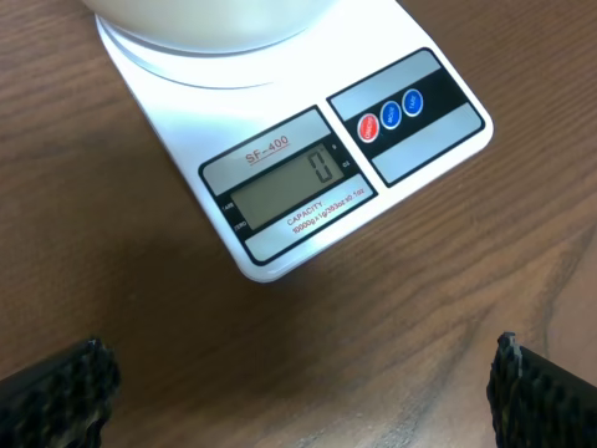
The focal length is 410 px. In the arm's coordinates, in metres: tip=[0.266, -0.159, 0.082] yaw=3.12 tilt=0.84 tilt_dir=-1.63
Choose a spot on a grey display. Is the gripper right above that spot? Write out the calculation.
Grey display: pixel (305, 176)
Spot straight below the gripper: (294, 376)
Gap right in the picture ≈ 0.002 m
Gap up in the picture ≈ 0.089 m
Picture right, in the arm's axes = (cos(yaw), sin(yaw)) = (cos(3.12), sin(3.12)) = (-1.000, 0.022)
Picture up, in the arm's axes = (-sin(yaw), cos(yaw)) = (-0.022, -1.000)
Move = gap right · picture right + gap up · picture up = 0.002 · (-1.000, 0.022) + 0.089 · (-0.022, -1.000) = (-0.004, -0.089) m
Goal = tip + move = (0.266, -0.159) + (-0.004, -0.089) = (0.262, -0.248) m
Length of the move = √((-0.004)² + (-0.089)²) = 0.089 m
Lined up (within 0.02 m)? 0.089 ≥ 0.02, so no
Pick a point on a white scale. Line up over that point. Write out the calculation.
White scale: pixel (301, 149)
Spot straight below the gripper: (294, 376)
Gap right in the picture ≈ 0.000 m
Gap up in the picture ≈ 0.102 m
Picture right, in the arm's axes = (cos(yaw), sin(yaw)) = (cos(3.12), sin(3.12)) = (-1.000, 0.022)
Picture up, in the arm's axes = (-sin(yaw), cos(yaw)) = (-0.022, -1.000)
Move = gap right · picture right + gap up · picture up = 0.000 · (-1.000, 0.022) + 0.102 · (-0.022, -1.000) = (-0.002, -0.102) m
Goal = tip + move = (0.266, -0.159) + (-0.002, -0.102) = (0.264, -0.261) m
Length of the move = √((-0.002)² + (-0.102)²) = 0.102 m
Already lined up (within 0.02 m)? 0.102 ≥ 0.02, so no
